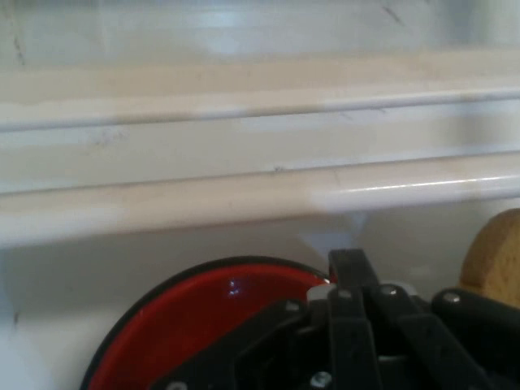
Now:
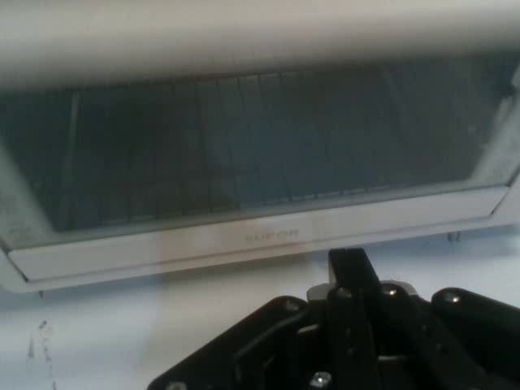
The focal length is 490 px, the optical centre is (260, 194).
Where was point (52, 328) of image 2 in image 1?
out of view
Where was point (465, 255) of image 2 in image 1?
out of view
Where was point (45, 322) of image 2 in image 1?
out of view
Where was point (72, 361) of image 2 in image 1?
[35, 19]
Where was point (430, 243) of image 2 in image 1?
out of view
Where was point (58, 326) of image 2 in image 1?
out of view
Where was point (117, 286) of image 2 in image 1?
out of view
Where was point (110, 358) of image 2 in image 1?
[78, 20]
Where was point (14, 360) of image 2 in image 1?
out of view
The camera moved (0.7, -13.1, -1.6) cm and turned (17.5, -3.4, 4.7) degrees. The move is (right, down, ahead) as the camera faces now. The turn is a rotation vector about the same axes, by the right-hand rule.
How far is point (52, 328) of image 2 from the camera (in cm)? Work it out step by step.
Same point in image 1: out of view, so can't triangulate
Depth ≈ 40.2 cm
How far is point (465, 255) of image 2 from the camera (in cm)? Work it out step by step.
Same point in image 1: out of view, so can't triangulate
Depth ≈ 45.3 cm
